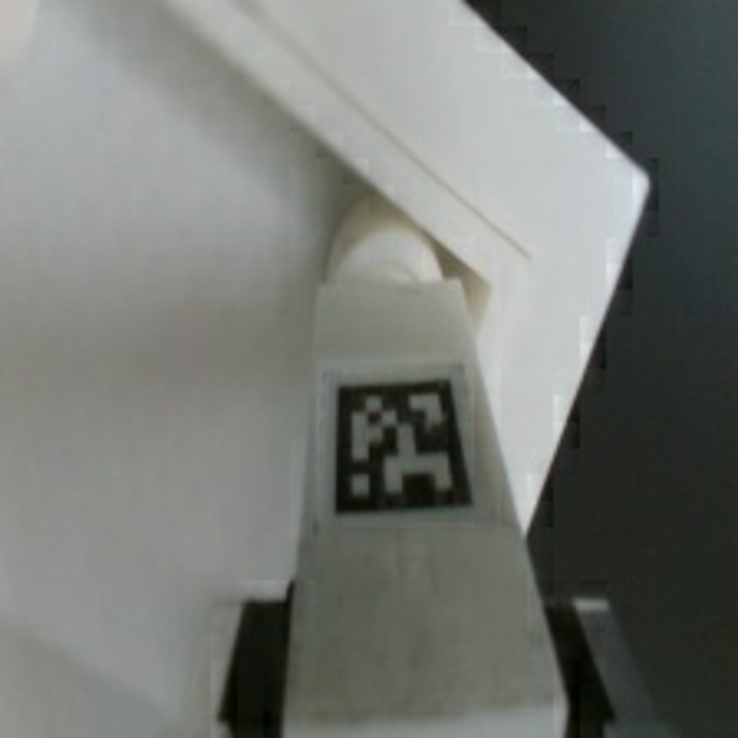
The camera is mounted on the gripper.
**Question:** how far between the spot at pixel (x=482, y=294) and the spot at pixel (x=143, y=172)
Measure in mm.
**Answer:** Best guess: 93 millimetres.

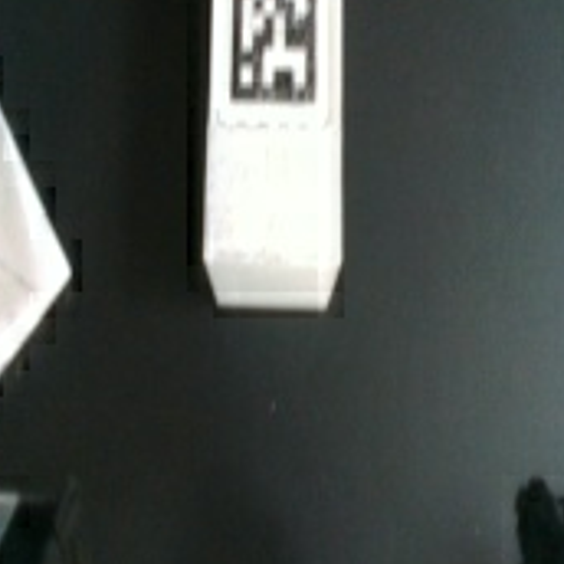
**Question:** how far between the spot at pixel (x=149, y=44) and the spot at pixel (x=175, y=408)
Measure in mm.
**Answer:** Best guess: 59 millimetres.

